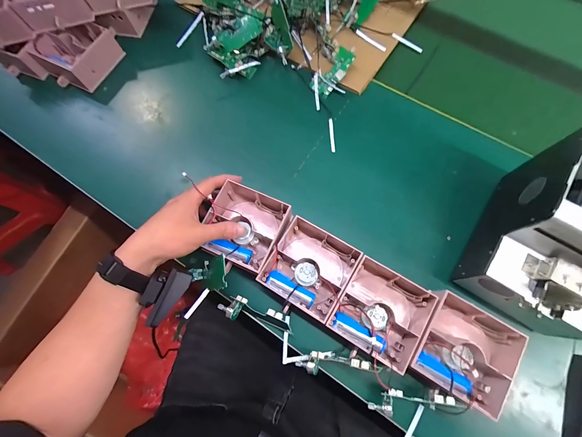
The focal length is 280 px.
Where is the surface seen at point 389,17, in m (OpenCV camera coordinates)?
(0.187, -0.384, 0.531)

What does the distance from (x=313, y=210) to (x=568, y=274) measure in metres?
0.310

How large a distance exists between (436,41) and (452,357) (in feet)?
1.768

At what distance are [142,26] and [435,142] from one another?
579mm

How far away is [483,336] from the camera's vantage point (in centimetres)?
35.9

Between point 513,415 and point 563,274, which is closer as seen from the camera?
point 563,274

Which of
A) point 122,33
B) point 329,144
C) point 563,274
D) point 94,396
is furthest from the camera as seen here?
point 122,33

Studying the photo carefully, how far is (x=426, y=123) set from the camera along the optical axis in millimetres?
468

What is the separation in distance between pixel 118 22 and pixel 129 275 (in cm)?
48.2

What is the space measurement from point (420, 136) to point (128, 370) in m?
1.082

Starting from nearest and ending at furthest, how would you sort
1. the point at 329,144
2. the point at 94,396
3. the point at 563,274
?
the point at 563,274
the point at 94,396
the point at 329,144

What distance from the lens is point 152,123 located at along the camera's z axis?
66.2 centimetres

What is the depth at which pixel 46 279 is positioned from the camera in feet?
2.698

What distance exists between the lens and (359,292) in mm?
381

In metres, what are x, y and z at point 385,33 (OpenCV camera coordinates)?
(0.176, -0.344, 0.517)

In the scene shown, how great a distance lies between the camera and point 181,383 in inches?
20.23

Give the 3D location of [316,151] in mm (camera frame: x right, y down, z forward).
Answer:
(41, -108, 451)

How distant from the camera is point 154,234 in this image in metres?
0.331

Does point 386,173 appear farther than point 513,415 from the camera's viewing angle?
Yes

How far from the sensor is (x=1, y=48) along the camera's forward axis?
460 millimetres

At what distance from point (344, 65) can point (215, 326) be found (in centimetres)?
51.3

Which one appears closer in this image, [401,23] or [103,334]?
[103,334]

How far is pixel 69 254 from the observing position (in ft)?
2.782
